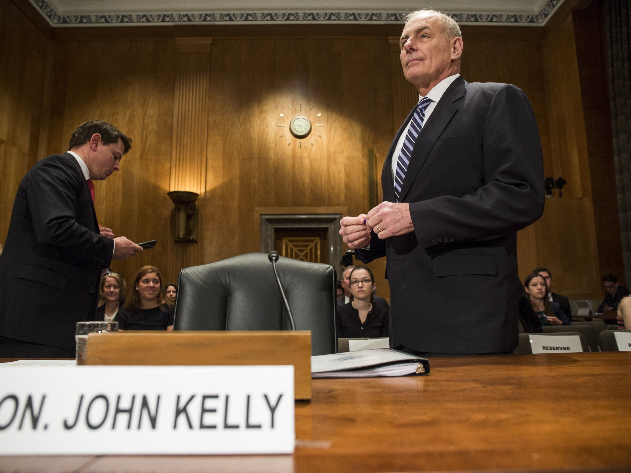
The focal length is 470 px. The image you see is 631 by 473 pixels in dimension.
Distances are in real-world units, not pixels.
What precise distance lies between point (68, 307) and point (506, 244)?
64.5 inches

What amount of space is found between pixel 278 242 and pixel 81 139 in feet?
17.0

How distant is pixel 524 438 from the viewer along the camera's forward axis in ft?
1.25

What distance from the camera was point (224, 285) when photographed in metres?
1.44

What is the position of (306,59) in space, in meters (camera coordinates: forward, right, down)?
(7.56, -0.15, -2.84)

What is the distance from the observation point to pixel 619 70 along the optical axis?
6.71m

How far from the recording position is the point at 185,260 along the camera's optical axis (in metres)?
6.94

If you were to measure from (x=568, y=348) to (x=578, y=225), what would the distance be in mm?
4850

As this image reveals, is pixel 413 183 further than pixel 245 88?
No

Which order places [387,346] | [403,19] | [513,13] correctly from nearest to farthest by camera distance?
[387,346] → [403,19] → [513,13]

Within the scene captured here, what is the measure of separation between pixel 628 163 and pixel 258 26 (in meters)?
5.83

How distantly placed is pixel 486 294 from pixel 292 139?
6.52 metres

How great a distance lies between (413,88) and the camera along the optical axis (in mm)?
7213

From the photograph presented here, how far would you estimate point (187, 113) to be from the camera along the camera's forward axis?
7.33 m

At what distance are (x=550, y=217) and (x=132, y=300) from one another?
559 centimetres

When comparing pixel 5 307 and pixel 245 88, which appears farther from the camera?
pixel 245 88

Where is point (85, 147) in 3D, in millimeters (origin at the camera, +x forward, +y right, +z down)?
(2167, -1049, -406)

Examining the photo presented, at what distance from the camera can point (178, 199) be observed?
271 inches

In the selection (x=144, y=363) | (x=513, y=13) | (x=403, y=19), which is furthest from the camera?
(x=513, y=13)

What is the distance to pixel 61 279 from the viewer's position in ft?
6.17

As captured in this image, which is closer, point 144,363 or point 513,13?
point 144,363

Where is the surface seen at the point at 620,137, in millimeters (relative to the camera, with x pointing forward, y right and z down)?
(6636, 4324, -1402)

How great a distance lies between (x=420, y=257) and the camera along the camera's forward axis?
48.1 inches
